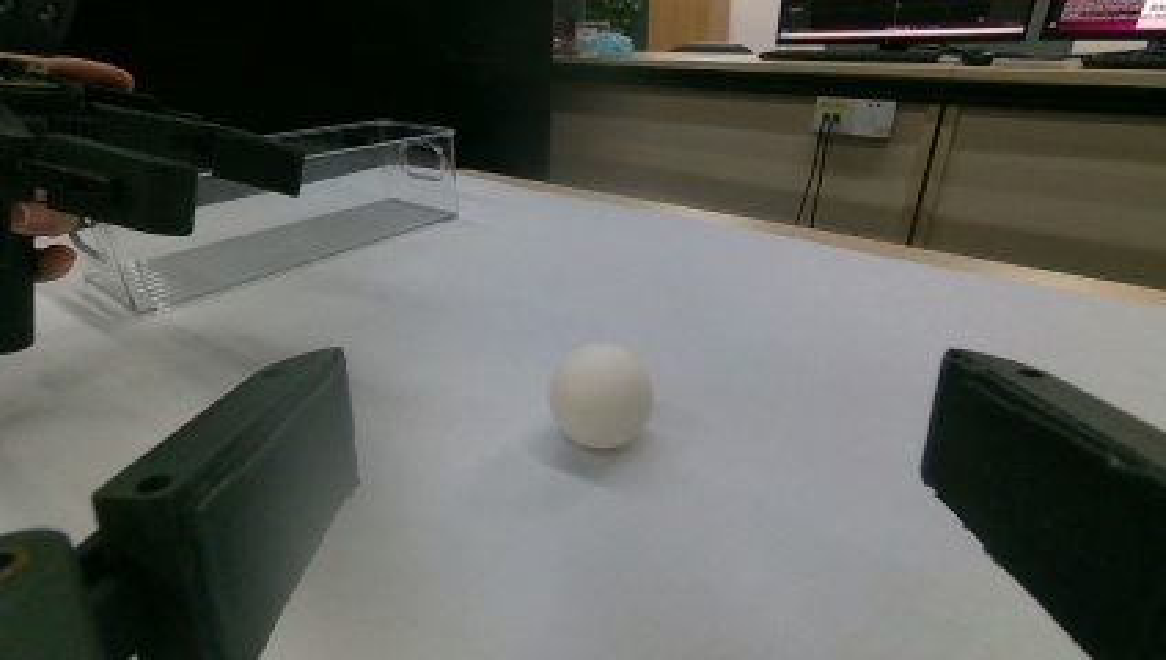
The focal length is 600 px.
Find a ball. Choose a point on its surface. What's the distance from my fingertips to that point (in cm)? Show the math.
Where the fingertips would meet: pixel (629, 364), depth ≈ 11.2 cm
Ball: pixel (600, 397), depth ≈ 21.6 cm
Ahead = object depth - fingertip depth = 21.6 - 11.2 = 10.4 cm
Right of the fingertips ≈ -0.2 cm
Down from the fingertips ≈ 1.8 cm
Total distance = sqrt(ahead^2 + right^2 + down^2) = sqrt(10.4^2 + (-0.2)^2 + 1.8^2) = 10.6 cm
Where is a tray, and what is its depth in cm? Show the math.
Position in the image: (276, 218)
Edges: (84, 264), (453, 147)
Apparent size = sqrt((453 - 84)^2 + (264 - 147)^2) = 387 px
Physical size ≈ 25.7 cm
Distance = focal length * physical size / apparent size = 600 * 25.7 / 387 = 39.8 cm
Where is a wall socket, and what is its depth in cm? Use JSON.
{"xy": [856, 116], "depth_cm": 138.0}
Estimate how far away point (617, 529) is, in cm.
19.8
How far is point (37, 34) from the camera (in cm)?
23.0
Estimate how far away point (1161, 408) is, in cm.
25.4
